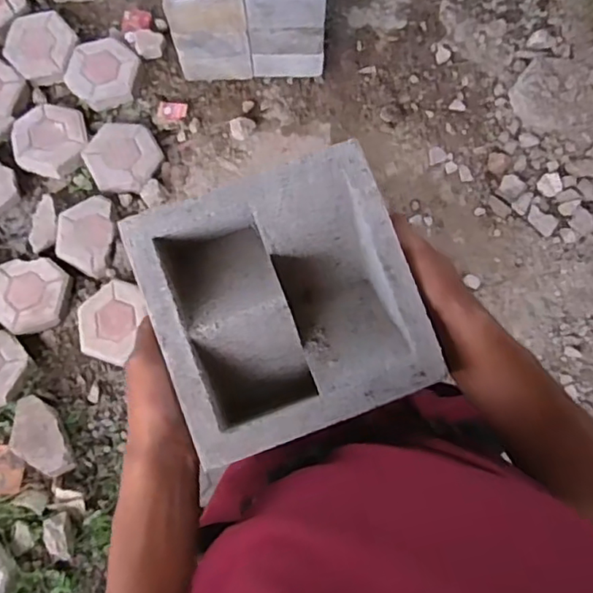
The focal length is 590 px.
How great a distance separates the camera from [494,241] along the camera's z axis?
1.621 metres

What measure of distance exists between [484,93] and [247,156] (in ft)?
2.353

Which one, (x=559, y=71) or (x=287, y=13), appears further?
(x=559, y=71)

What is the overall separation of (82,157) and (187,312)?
1.345m

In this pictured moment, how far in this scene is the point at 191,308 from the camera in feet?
1.506

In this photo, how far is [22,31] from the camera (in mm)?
1747

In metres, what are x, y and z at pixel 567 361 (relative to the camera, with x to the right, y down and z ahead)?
(0.705, 0.168, 1.515)

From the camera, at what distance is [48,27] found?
69.06 inches

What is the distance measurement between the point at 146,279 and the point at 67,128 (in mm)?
1393

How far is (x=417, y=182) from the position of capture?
5.342 feet

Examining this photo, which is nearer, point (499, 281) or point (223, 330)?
point (223, 330)

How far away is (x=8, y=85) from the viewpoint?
1.703 metres

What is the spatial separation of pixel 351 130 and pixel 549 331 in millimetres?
780

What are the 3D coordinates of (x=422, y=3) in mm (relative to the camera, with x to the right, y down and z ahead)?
(383, -891, 1805)

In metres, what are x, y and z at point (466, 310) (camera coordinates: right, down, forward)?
(0.130, 0.010, 0.449)

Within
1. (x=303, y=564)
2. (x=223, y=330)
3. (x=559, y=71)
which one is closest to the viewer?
(x=303, y=564)

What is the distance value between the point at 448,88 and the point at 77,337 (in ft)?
4.155

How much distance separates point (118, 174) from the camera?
1.607 metres

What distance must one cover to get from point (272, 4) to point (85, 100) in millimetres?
614

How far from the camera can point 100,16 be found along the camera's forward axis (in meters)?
1.780

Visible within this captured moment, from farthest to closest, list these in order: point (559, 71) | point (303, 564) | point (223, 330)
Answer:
1. point (559, 71)
2. point (223, 330)
3. point (303, 564)

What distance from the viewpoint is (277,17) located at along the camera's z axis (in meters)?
1.487

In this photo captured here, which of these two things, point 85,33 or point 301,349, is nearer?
point 301,349
